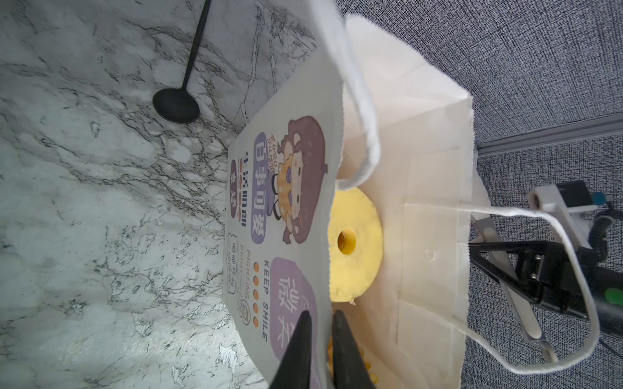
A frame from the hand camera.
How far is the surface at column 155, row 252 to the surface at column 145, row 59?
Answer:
22.1 cm or so.
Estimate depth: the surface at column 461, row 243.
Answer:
Estimated at 14.1 cm.
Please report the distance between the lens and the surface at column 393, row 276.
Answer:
About 18.0 cm.
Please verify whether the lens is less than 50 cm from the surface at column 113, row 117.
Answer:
Yes
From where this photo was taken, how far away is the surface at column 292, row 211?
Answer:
11.3 cm from the camera.
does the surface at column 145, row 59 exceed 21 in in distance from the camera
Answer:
No
